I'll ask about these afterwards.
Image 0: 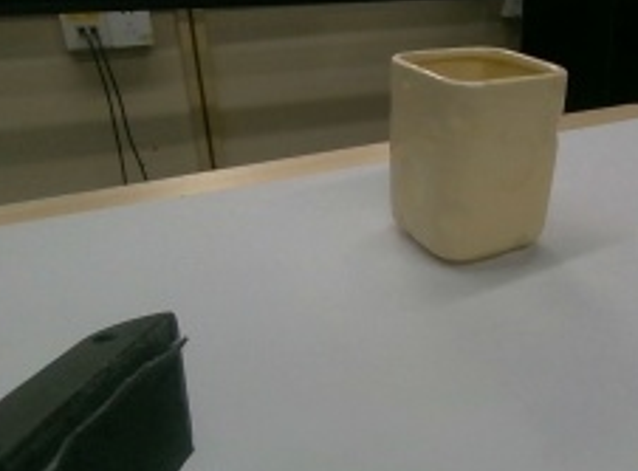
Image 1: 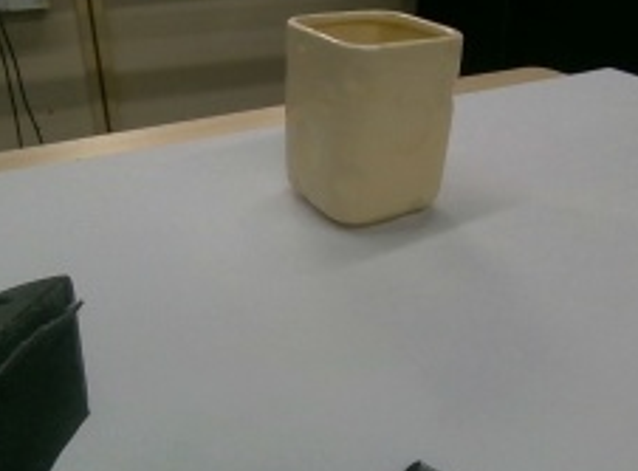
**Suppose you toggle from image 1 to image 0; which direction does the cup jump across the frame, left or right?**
right

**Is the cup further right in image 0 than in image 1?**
yes

